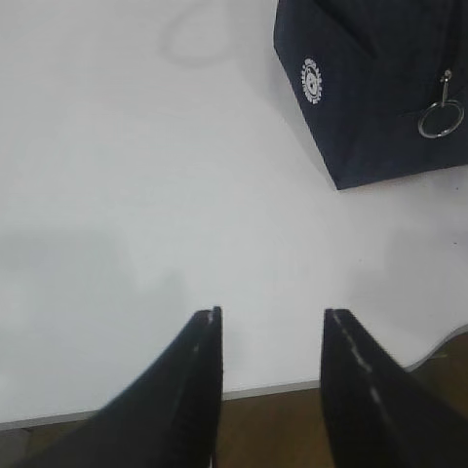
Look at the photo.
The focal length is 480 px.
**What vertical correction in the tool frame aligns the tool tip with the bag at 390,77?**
Up 47 mm

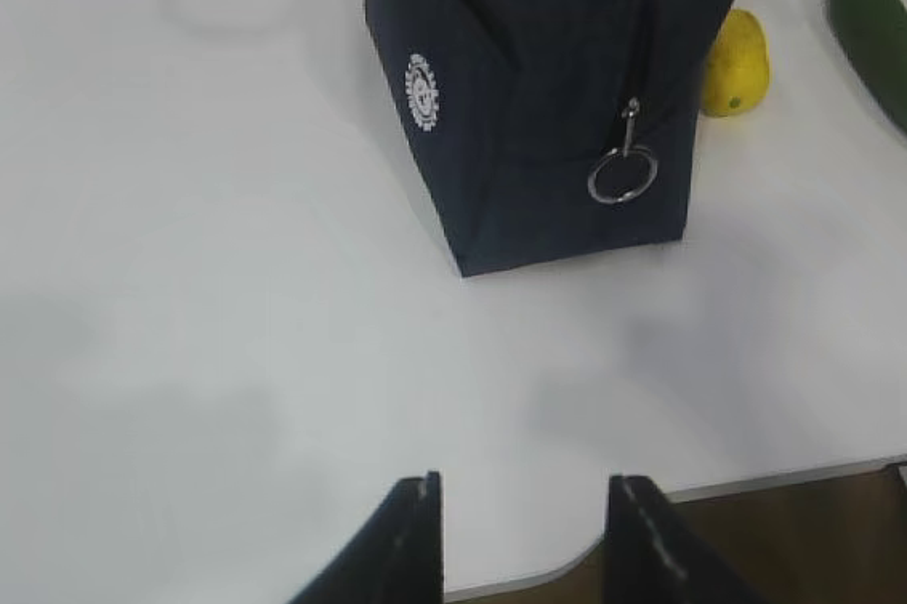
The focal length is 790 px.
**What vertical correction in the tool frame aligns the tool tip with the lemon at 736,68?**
Up 49 mm

